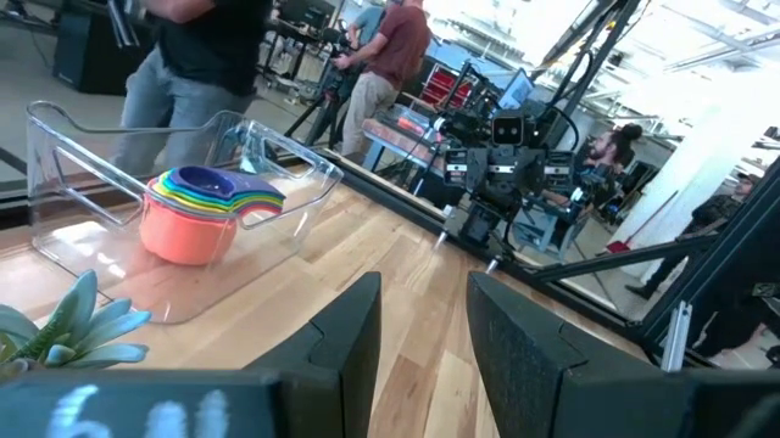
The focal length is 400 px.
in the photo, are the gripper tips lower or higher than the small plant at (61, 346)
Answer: The gripper tips are higher in the photo.
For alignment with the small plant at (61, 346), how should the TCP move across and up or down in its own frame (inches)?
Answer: It's 5.2 inches left and 1.4 inches down.
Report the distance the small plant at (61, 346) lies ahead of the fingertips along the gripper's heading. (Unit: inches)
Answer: Around 0.8 inches to go.
